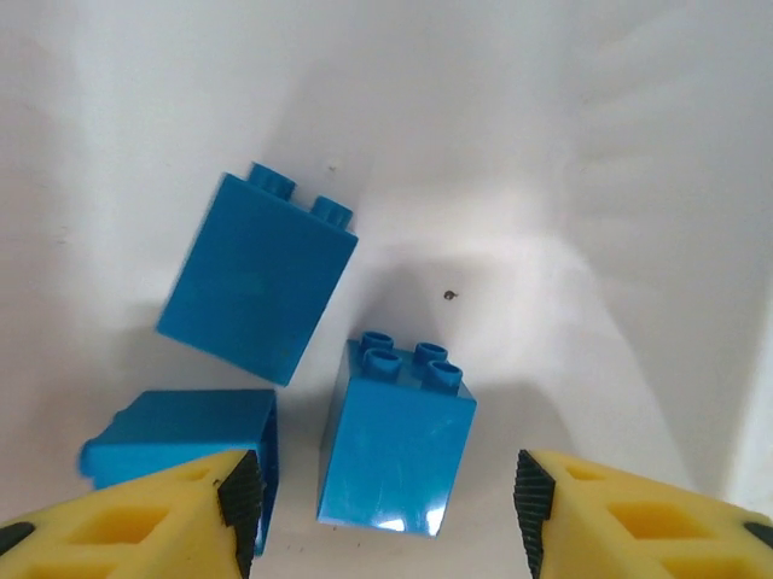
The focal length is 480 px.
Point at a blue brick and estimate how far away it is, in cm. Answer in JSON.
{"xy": [401, 415], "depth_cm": 11.1}
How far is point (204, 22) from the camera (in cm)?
11.8
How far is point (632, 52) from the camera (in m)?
0.116
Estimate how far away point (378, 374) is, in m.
0.113
